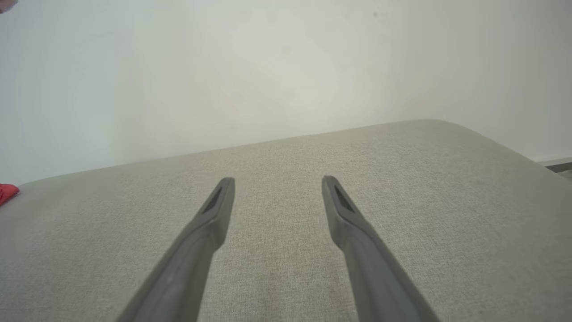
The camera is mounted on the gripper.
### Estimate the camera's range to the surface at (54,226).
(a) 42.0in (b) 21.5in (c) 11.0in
(c)

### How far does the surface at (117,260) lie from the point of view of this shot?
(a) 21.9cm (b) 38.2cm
(a)

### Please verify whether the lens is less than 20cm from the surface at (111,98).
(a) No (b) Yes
(a)

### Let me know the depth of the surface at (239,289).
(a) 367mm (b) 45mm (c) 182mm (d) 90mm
(c)

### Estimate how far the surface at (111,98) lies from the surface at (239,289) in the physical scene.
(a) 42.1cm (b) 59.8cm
(b)

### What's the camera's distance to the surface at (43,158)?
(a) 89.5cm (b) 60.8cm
(b)

